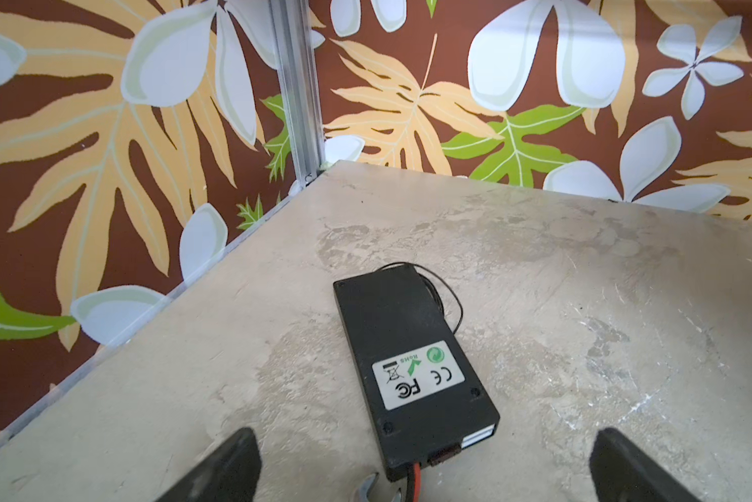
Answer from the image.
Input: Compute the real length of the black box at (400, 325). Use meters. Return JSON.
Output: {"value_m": 0.139}
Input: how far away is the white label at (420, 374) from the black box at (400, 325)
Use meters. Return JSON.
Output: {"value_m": 0.039}
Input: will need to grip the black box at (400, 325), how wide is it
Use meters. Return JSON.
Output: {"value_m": 0.066}
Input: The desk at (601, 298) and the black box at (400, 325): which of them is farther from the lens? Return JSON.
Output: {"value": "desk"}
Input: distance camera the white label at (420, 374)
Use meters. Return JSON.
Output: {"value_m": 0.207}
